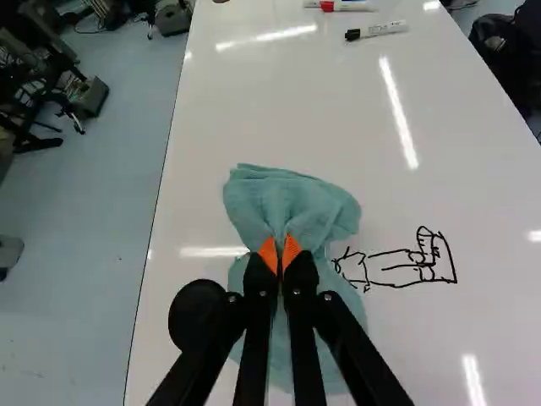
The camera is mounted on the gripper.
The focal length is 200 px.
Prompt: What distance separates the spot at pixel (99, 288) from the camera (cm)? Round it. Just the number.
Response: 115

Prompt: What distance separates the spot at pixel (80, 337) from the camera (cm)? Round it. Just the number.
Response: 106

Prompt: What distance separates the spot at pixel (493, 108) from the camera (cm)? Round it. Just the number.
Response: 30

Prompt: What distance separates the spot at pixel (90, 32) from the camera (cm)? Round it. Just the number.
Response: 248

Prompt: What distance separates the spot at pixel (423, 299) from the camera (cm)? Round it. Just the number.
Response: 22

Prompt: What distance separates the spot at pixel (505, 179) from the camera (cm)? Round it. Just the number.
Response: 25

